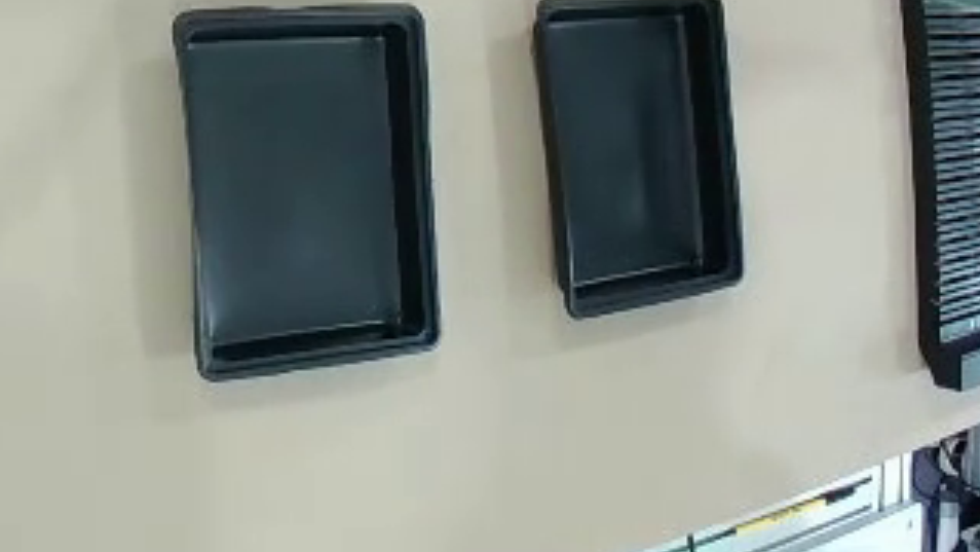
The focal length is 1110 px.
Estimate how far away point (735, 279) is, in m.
0.685
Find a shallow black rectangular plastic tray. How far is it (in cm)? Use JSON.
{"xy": [303, 100], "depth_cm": 60.0}
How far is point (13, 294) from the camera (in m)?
0.560
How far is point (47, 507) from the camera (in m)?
0.580
